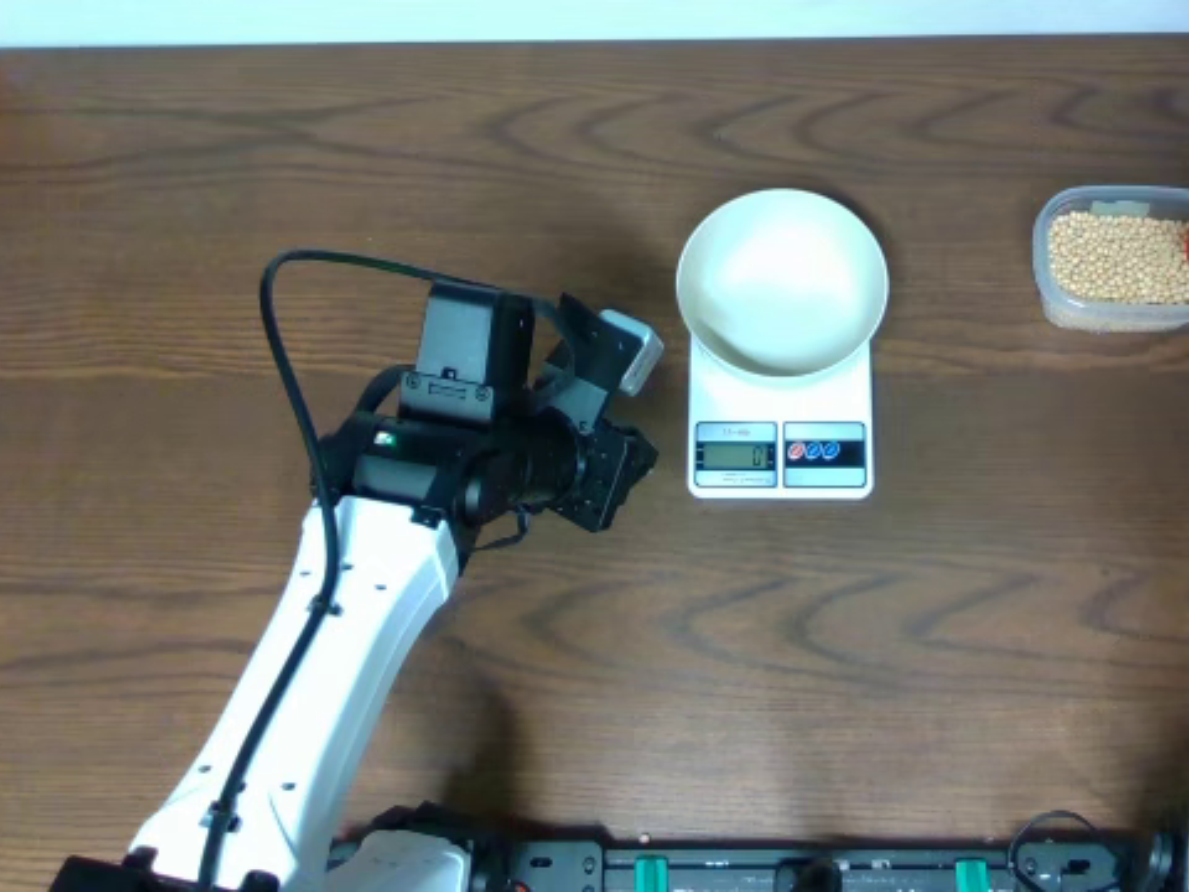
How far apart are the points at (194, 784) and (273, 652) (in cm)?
6.0
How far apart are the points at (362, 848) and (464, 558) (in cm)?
22.0
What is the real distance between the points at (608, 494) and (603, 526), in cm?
2.1
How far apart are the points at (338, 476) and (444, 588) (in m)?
0.072
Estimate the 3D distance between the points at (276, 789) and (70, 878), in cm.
7.2
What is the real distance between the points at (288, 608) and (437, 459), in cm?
9.7
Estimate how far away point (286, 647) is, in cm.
46.9
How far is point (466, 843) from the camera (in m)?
0.689
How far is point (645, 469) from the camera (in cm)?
77.4
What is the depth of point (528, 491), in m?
0.656
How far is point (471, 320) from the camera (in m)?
0.585
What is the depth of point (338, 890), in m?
0.572
